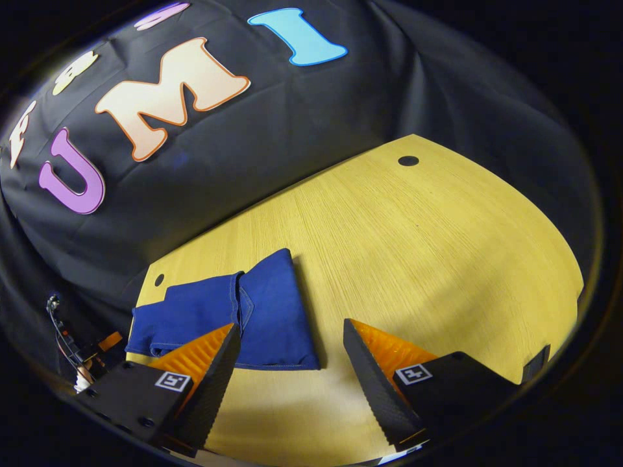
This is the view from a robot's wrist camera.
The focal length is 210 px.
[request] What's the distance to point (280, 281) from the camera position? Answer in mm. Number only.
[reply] 329
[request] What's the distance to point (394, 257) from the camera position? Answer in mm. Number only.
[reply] 317
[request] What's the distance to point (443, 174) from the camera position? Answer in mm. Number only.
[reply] 379
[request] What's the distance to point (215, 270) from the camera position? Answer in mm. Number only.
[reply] 478
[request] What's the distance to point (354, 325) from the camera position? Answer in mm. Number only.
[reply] 137
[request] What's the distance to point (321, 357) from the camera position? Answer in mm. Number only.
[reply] 251
